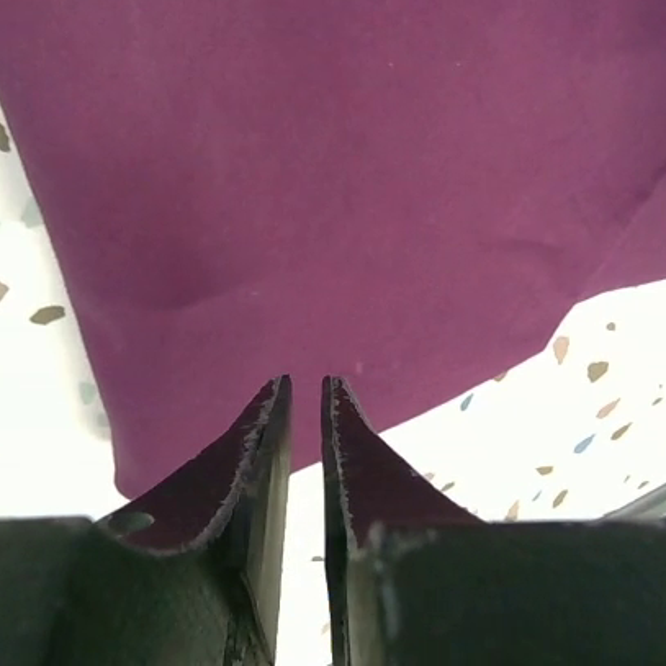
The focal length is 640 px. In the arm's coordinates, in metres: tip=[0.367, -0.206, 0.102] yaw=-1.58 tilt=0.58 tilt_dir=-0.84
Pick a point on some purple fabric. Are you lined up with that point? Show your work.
Purple fabric: pixel (346, 126)
Going straight down, the gripper lands at: (235, 283)
Error right in the image ≈ 0.036 m
Error up in the image ≈ 0.045 m
Image right, in the arm's axes = (cos(yaw), sin(yaw)) = (cos(-1.58), sin(-1.58)) = (-0.009, -1.000)
Image up, in the arm's axes = (-sin(yaw), cos(yaw)) = (1.000, -0.009)
Move = error right × image right + error up × image up = 0.036 × (-0.009, -1.000) + 0.045 × (1.000, -0.009) = (0.045, -0.036) m
New position = tip + move = (0.367, -0.206) + (0.045, -0.036) = (0.412, -0.242) m
Length of the move = √(0.045² + (-0.036)²) = 0.058 m
Lined up (within 0.02 m)? 0.058 ≥ 0.02, so no
